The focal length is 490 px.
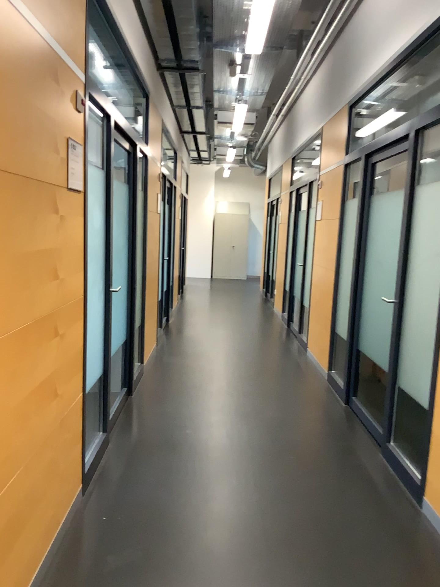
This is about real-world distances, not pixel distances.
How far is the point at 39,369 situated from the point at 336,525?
5.31 ft

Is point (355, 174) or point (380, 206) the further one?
point (355, 174)

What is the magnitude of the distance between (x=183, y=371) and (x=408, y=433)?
7.11ft

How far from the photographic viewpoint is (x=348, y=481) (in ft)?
9.24

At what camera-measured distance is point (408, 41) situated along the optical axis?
303 centimetres

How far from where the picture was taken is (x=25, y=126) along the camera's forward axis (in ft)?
5.21

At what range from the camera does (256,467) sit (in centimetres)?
293

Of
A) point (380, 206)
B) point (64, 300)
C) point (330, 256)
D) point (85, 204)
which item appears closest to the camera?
point (64, 300)

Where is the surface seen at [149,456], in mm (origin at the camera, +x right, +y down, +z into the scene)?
(-447, 1021, 3020)

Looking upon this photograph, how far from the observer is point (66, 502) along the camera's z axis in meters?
2.27

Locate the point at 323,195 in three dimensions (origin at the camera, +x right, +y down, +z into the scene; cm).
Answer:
(105, -99, 498)

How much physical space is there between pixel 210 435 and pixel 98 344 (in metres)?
1.05

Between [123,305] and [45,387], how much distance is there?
1.96 meters

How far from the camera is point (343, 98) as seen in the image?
4488mm

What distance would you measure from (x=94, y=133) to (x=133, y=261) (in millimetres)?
1578

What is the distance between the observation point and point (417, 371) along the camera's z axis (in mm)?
2809

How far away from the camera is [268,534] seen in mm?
2295

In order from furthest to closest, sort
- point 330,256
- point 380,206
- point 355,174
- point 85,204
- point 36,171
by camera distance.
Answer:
point 330,256, point 355,174, point 380,206, point 85,204, point 36,171

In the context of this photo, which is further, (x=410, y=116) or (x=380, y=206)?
(x=380, y=206)

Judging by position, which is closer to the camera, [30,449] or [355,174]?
[30,449]

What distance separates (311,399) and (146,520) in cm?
216

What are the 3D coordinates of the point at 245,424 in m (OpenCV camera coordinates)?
(0.18, 0.97, 3.58)

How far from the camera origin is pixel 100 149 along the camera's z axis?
2.78 metres
